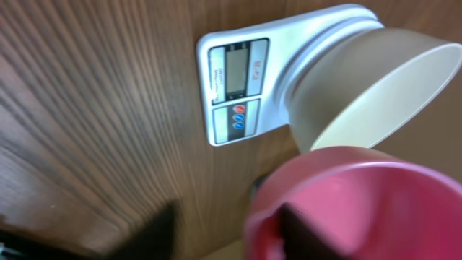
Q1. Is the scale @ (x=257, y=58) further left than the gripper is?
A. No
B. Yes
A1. A

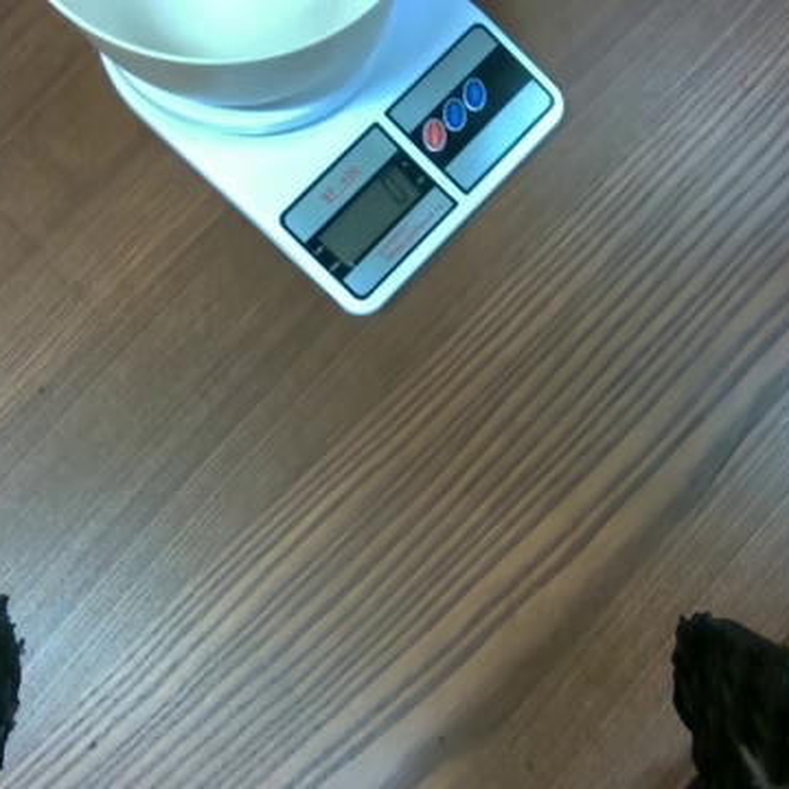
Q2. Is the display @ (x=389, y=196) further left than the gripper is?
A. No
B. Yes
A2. A

